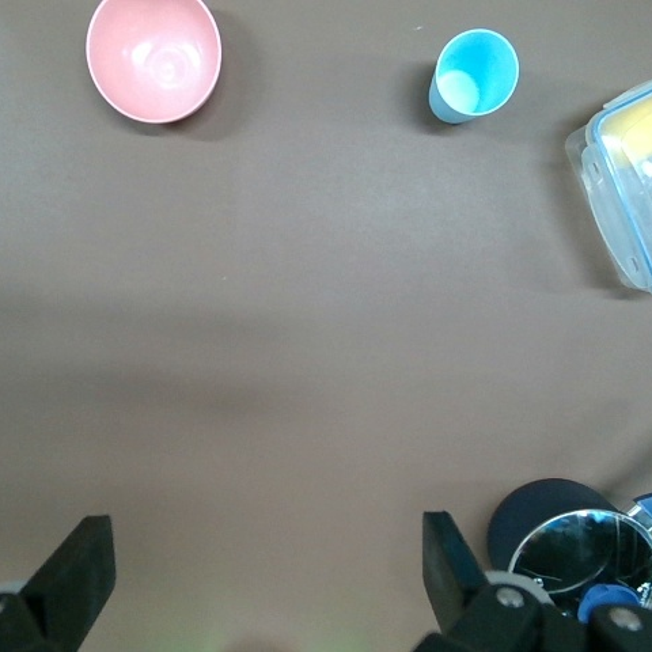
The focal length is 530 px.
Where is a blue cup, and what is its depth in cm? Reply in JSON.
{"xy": [474, 80], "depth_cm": 55.3}
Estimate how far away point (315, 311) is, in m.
0.603
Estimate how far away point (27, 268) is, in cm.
60.4
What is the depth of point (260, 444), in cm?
63.1
